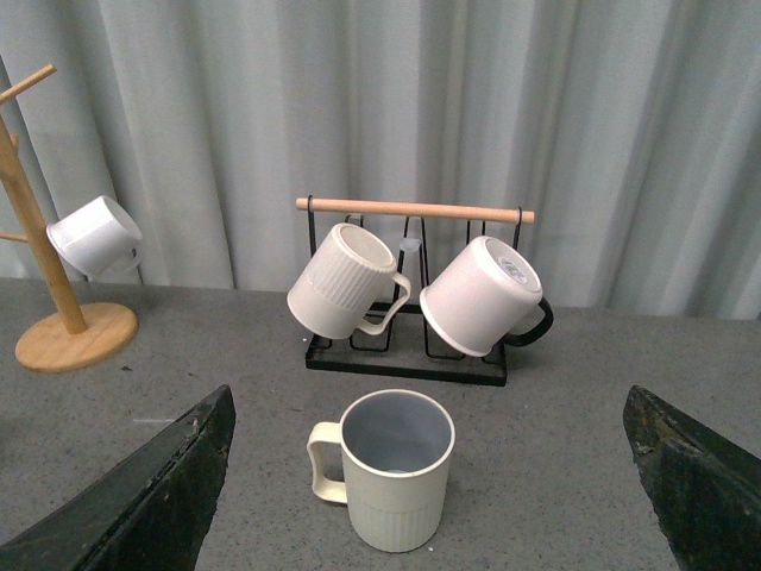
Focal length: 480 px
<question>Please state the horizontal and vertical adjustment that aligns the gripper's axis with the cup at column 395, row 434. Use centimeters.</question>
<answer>right 0.3 centimeters / down 23.6 centimeters</answer>
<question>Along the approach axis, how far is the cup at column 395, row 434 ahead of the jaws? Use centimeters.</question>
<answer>21.0 centimeters</answer>
